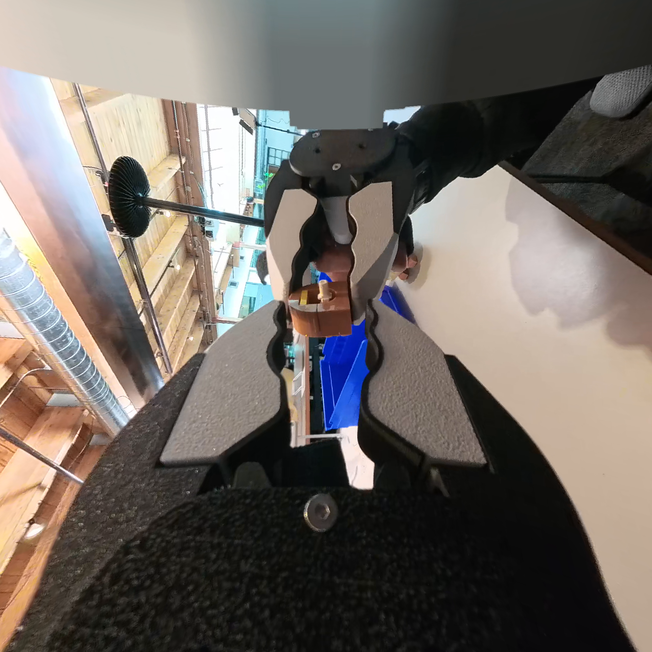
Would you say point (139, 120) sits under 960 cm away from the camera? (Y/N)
Y.

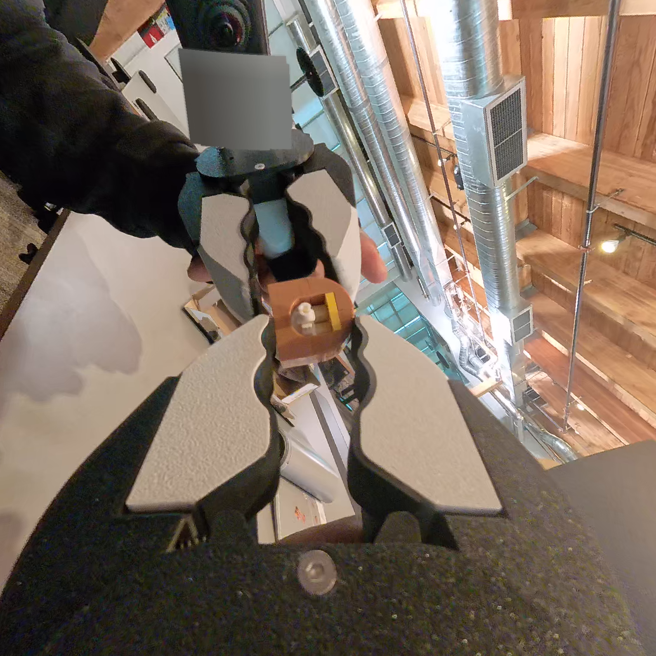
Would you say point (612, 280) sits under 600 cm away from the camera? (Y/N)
Y.

